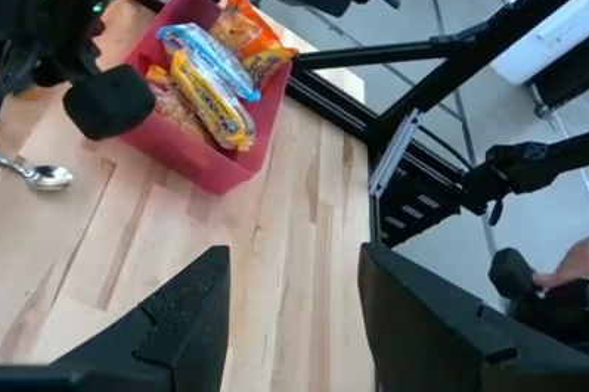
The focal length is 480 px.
Along the line the hand is pointing, how far ahead of the fingertips does the spoon at pixel [47, 177] lie, in millimetres?
=> 327
Which way is the spoon at pixel [47, 177] from the fingertips, left or right, and how far, in millimetres? Count right as positive.
=> -206
